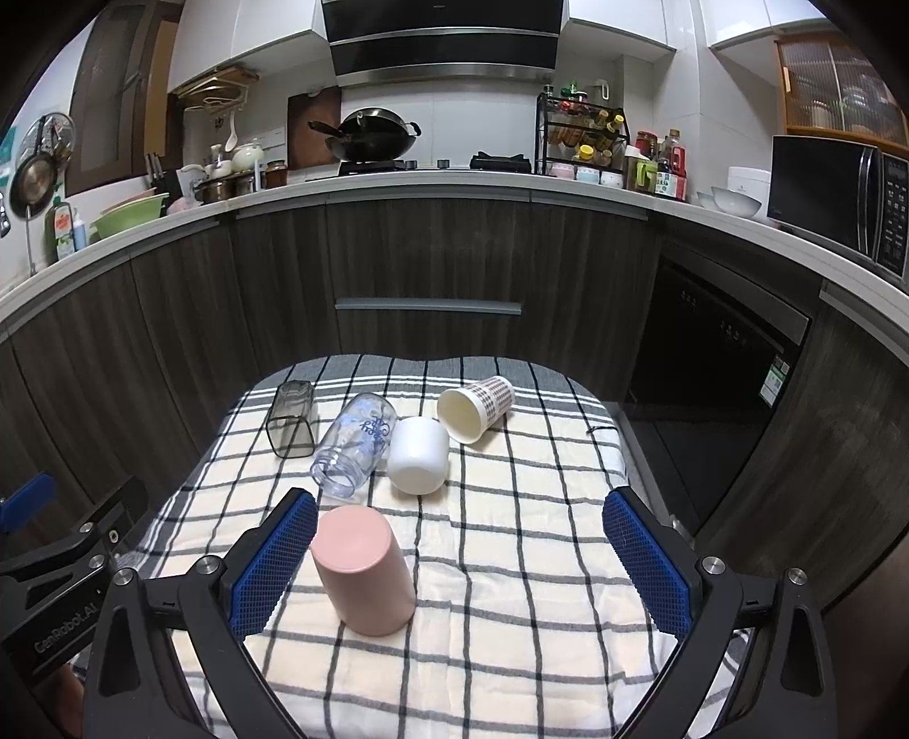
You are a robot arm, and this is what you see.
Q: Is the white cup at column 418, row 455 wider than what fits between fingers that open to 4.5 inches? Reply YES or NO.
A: NO.
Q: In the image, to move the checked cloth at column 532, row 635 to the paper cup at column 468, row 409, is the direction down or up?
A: Up.
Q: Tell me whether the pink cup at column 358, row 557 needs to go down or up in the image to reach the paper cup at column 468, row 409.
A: Up.
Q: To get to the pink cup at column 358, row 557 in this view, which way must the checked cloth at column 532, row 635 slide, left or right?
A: Left.
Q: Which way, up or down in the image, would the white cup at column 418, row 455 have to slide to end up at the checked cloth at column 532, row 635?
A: Down.
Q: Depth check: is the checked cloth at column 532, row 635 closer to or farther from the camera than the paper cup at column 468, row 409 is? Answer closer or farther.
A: Closer.
